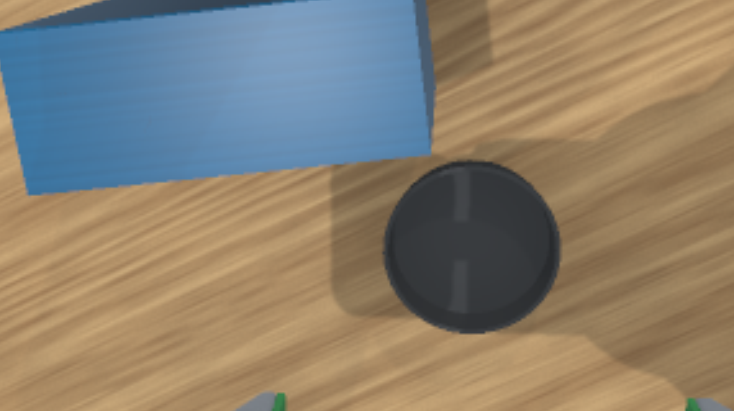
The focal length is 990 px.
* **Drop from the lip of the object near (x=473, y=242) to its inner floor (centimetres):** 0.9
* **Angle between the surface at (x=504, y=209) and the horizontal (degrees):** 0
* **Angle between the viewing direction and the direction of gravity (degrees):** 18
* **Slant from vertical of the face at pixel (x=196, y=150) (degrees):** 90
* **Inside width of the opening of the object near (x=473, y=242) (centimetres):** 4.7
